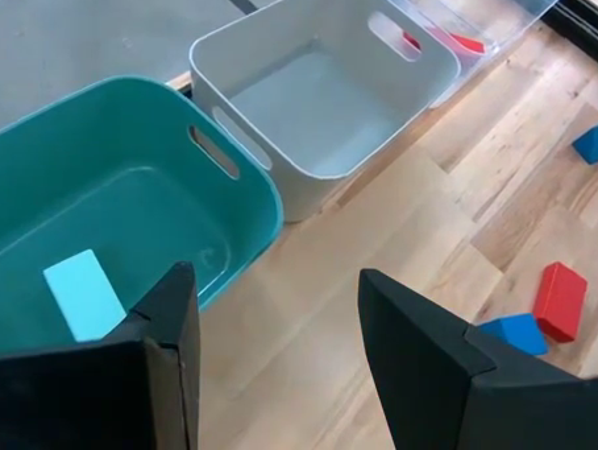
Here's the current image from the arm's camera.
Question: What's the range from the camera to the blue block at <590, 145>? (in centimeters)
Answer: 45 centimetres.

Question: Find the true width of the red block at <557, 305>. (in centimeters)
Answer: 3 centimetres.

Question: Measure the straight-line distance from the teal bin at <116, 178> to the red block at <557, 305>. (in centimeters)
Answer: 36 centimetres.

